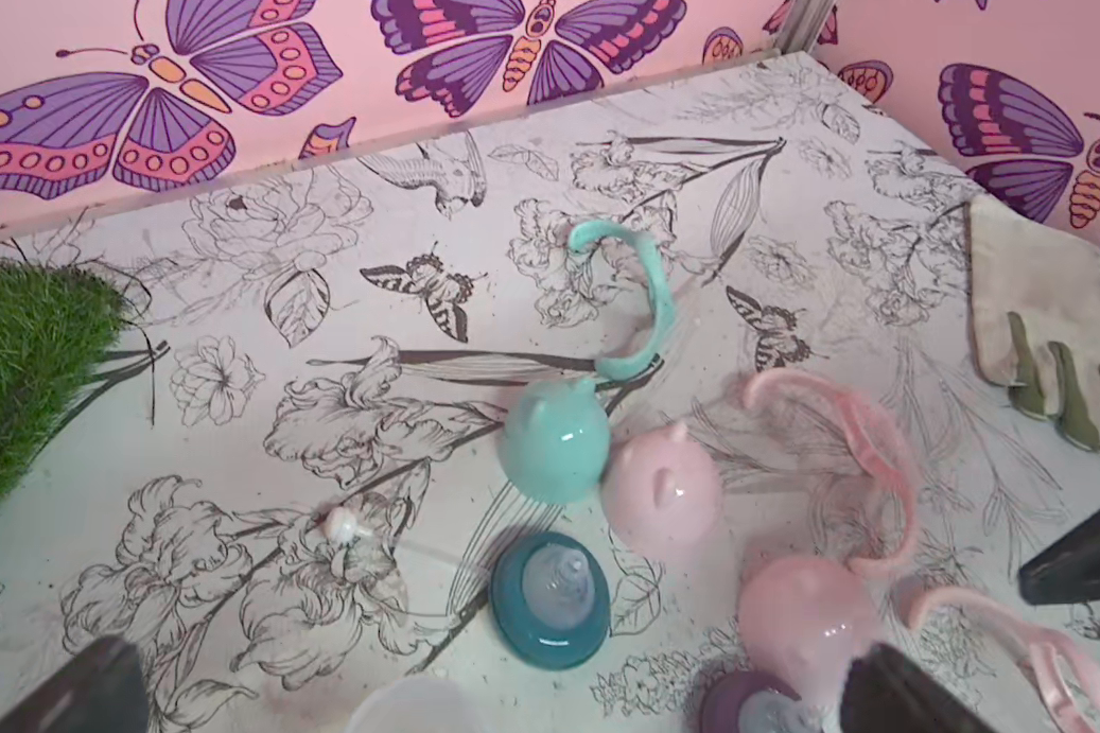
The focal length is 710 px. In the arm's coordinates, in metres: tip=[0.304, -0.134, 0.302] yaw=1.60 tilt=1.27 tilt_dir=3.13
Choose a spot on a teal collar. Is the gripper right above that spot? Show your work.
Teal collar: at (547, 595)
Going straight down, the gripper lands: below the picture
Error right in the picture ≈ 0.061 m
Error up in the picture ≈ 0.122 m
Picture right, in the arm's axes = (cos(yaw), sin(yaw)) = (cos(1.60), sin(1.60)) = (-0.029, 1.000)
Picture up, in the arm's axes = (-sin(yaw), cos(yaw)) = (-1.000, -0.029)
Move = error right × picture right + error up × picture up = 0.061 × (-0.029, 1.000) + 0.122 × (-1.000, -0.029) = (-0.124, 0.057) m
Goal = tip + move = (0.304, -0.134) + (-0.124, 0.057) = (0.180, -0.077) m
Distance to move = √((-0.124)² + 0.057²) = 0.136 m
Lined up (within 0.02 m)? 0.136 ≥ 0.02, so no
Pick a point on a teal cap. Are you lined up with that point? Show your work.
Teal cap: at (554, 441)
Going straight down, the gripper lands: below the picture
Error right in the picture ≈ 0.066 m
Error up in the picture ≈ 0.200 m
Picture right, in the arm's axes = (cos(yaw), sin(yaw)) = (cos(1.60), sin(1.60)) = (-0.029, 1.000)
Picture up, in the arm's axes = (-sin(yaw), cos(yaw)) = (-1.000, -0.029)
Move = error right × picture right + error up × picture up = 0.066 × (-0.029, 1.000) + 0.200 × (-1.000, -0.029) = (-0.202, 0.060) m
Goal = tip + move = (0.304, -0.134) + (-0.202, 0.060) = (0.102, -0.074) m
Distance to move = √((-0.202)² + 0.060²) = 0.211 m
Lined up (within 0.02 m)? 0.211 ≥ 0.02, so no
